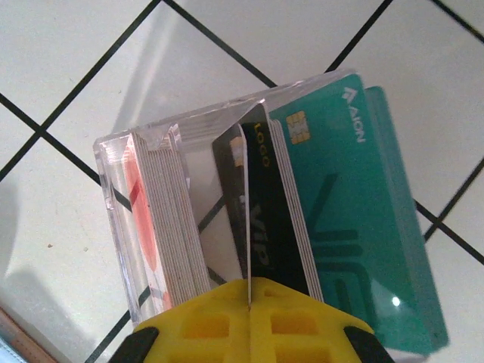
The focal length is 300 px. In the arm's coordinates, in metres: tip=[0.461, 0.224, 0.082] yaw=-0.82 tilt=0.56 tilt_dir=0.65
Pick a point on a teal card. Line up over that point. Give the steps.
Teal card: at (340, 197)
Going straight down, the gripper lands at: (239, 261)
Gap right in the image: about 0.033 m
Gap up in the image: about 0.031 m
Image right, in the arm's axes = (cos(yaw), sin(yaw)) = (cos(-0.82), sin(-0.82)) = (0.682, -0.731)
Image up, in the arm's axes = (-sin(yaw), cos(yaw)) = (0.731, 0.682)
Move = gap right * image right + gap up * image up = 0.033 * (0.682, -0.731) + 0.031 * (0.731, 0.682) = (0.045, -0.003) m
Goal = tip + move = (0.461, 0.224) + (0.045, -0.003) = (0.506, 0.221) m
Distance to move = sqrt(0.045^2 + (-0.003)^2) = 0.045 m
Lined up already (within 0.02 m)? 0.045 >= 0.02, so no
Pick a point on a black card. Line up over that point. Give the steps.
Black card: at (261, 219)
Going straight down, the gripper lands at: (239, 261)
Gap right in the image: about 0.006 m
Gap up in the image: about 0.023 m
Image right, in the arm's axes = (cos(yaw), sin(yaw)) = (cos(-0.82), sin(-0.82)) = (0.682, -0.731)
Image up, in the arm's axes = (-sin(yaw), cos(yaw)) = (0.731, 0.682)
Move = gap right * image right + gap up * image up = 0.006 * (0.682, -0.731) + 0.023 * (0.731, 0.682) = (0.021, 0.011) m
Goal = tip + move = (0.461, 0.224) + (0.021, 0.011) = (0.482, 0.235) m
Distance to move = sqrt(0.021^2 + 0.011^2) = 0.024 m
Lined up already (within 0.02 m)? 0.024 >= 0.02, so no
